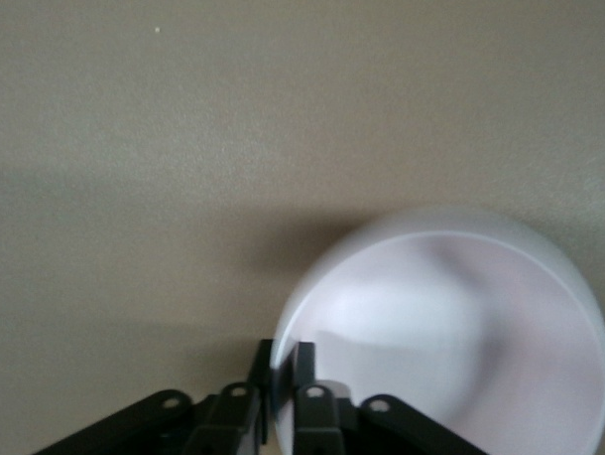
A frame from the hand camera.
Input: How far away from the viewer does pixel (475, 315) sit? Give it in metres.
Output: 0.171
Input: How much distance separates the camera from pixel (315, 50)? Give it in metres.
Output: 0.168
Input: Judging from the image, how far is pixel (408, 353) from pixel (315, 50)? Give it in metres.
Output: 0.143
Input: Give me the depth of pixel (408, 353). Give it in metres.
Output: 0.177
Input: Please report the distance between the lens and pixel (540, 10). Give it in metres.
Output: 0.165
